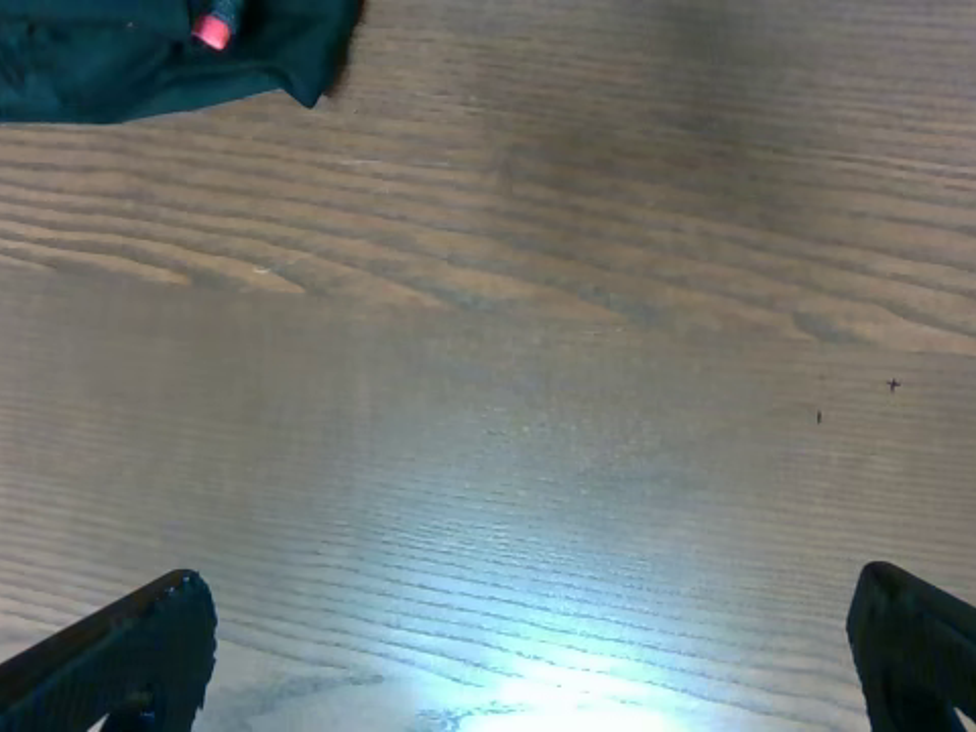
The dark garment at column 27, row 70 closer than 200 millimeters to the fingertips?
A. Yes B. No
B. No
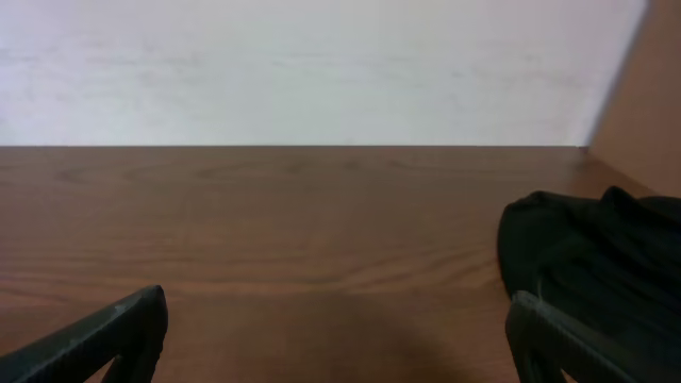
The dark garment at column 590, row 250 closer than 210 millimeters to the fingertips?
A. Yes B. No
B. No
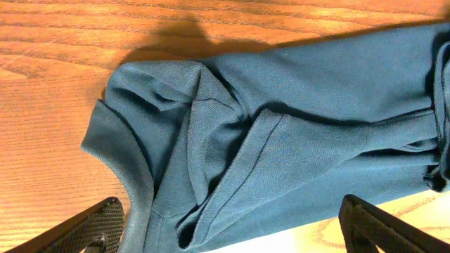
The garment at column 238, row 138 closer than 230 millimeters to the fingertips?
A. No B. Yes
B. Yes
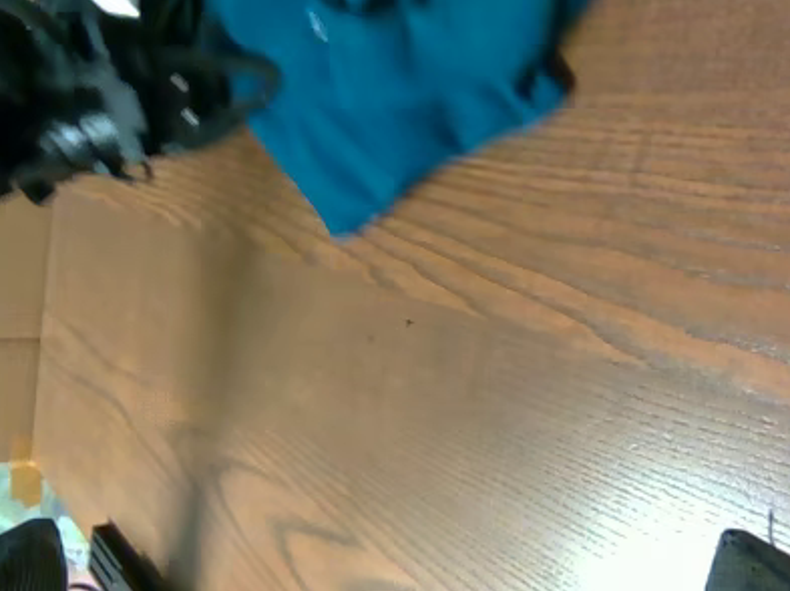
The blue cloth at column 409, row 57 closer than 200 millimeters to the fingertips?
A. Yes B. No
B. No
